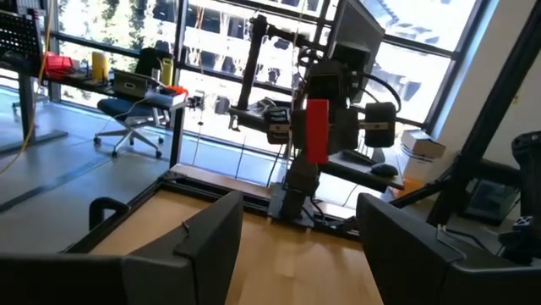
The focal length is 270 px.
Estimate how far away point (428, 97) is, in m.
3.225
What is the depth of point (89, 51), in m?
3.348
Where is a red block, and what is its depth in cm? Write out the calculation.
Pixel: (316, 105)
Edge pixels: (317, 99), (317, 163)
Span in pixels = 163 - 99 = 64 px
Actual span: about 7.7 cm
Distance from the camera = focal length * actual span / span in pixels = 270 * 7.7 / 64 = 32.5 cm
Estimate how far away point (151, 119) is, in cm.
300.0
